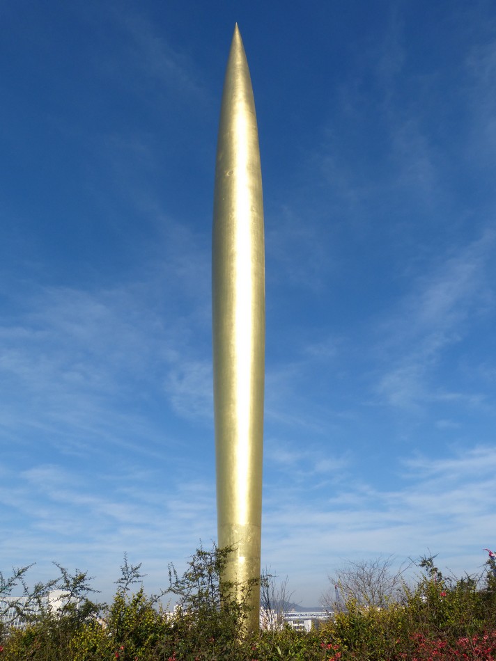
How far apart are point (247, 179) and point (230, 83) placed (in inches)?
231

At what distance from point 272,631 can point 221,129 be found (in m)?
18.5

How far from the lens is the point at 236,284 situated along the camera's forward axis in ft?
63.3

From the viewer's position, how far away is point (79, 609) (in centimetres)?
1358

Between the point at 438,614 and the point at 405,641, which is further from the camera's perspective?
the point at 438,614

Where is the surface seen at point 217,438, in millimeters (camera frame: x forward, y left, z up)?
(18078, 983, -3515)

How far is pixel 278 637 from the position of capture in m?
13.6

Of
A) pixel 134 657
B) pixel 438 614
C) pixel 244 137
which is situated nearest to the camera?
pixel 134 657

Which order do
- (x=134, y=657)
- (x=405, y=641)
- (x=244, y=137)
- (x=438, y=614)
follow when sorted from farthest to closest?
1. (x=244, y=137)
2. (x=438, y=614)
3. (x=405, y=641)
4. (x=134, y=657)

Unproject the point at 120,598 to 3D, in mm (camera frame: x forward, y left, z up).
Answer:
(12656, 2904, -6101)

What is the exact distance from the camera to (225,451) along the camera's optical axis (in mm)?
17734

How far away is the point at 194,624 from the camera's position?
13.1 meters

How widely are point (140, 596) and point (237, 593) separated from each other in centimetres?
406

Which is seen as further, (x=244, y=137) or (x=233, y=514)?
(x=244, y=137)

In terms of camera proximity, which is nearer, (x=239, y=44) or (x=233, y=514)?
(x=233, y=514)

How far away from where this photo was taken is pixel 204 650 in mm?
11953

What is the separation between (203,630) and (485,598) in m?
12.8

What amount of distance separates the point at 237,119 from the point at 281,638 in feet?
62.1

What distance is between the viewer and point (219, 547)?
17203mm

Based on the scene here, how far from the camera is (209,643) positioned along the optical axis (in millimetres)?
12406

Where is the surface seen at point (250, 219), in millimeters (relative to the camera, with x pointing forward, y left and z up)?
(20594, -90, 4108)

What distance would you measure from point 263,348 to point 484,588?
13373 millimetres

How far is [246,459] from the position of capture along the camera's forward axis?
17641mm
